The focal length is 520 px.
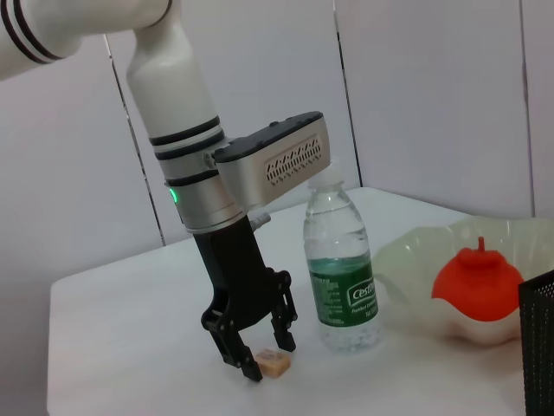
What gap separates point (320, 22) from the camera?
0.954 m

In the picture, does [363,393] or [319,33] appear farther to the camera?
[319,33]

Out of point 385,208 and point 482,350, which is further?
point 385,208

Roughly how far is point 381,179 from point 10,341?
0.702 m

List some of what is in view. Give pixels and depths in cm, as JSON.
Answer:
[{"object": "eraser", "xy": [273, 364], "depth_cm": 47.7}]

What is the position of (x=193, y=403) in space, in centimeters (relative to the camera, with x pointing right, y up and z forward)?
(-7.9, -17.2, 46.7)

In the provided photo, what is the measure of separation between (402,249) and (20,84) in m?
0.622

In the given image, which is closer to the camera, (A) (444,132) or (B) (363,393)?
(B) (363,393)

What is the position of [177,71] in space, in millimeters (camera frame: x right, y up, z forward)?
(-75, 99, 377)

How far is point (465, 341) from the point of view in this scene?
479mm

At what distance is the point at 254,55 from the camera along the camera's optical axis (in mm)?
924

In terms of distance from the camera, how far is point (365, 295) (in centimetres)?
48.0

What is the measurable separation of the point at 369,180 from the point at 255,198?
2.270ft

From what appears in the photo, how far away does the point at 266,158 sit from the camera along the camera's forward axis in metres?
0.366

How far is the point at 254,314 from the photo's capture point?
0.444 meters

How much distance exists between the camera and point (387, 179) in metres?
0.975

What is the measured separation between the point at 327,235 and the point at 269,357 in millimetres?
128

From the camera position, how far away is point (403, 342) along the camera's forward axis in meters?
0.497
